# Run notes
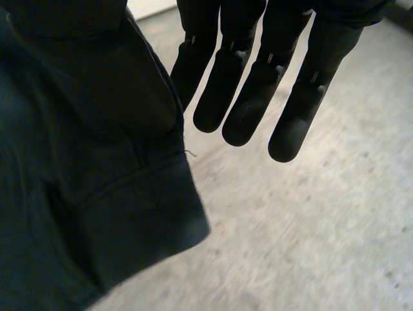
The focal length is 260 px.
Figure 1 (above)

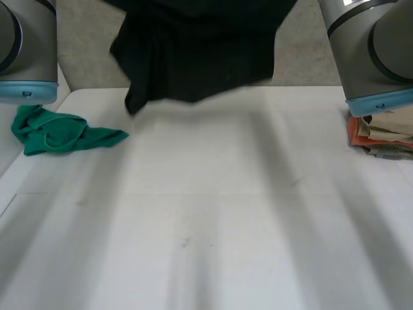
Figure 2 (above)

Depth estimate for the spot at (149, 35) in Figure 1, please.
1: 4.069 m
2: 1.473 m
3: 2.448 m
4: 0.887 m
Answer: 4
